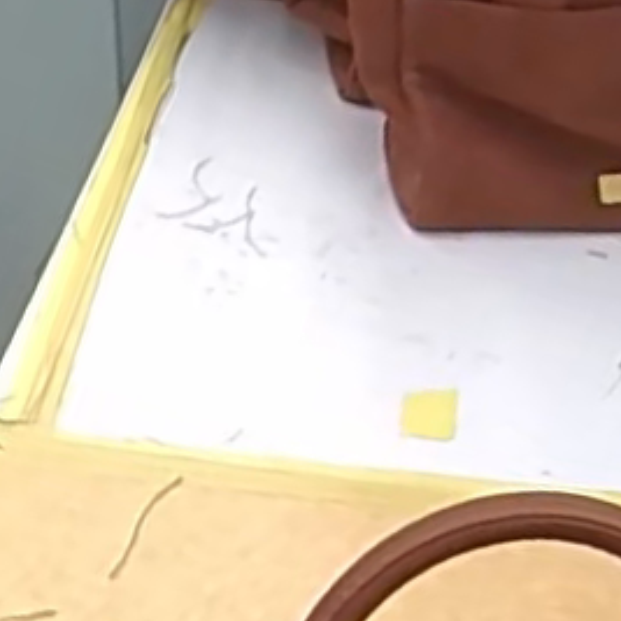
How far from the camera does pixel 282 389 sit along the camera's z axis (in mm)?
585

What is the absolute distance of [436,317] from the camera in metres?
0.630

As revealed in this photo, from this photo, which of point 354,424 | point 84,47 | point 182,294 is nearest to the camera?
point 354,424

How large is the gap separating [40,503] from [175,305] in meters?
0.134

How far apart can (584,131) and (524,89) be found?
0.041 metres

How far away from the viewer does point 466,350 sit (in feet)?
2.009

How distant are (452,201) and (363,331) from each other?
104 mm

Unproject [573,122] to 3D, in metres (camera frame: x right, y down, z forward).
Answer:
(0.135, -0.096, 0.664)

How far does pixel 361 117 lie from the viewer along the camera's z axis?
0.780m

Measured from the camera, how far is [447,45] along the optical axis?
643mm

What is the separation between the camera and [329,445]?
22.11 inches

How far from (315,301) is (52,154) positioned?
1.323 ft

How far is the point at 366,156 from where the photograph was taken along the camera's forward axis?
74.7 cm

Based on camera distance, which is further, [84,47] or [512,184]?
[84,47]

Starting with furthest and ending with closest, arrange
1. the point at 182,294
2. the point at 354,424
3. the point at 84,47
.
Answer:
the point at 84,47
the point at 182,294
the point at 354,424

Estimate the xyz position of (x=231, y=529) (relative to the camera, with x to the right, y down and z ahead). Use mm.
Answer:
(-31, 87, 526)

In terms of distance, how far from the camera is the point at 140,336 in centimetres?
60.7

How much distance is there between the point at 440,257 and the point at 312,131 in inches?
5.23

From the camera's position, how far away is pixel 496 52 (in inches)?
25.21

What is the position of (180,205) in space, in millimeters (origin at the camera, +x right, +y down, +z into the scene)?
(-68, -55, 689)

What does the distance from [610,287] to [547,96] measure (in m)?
0.102

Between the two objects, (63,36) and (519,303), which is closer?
(519,303)
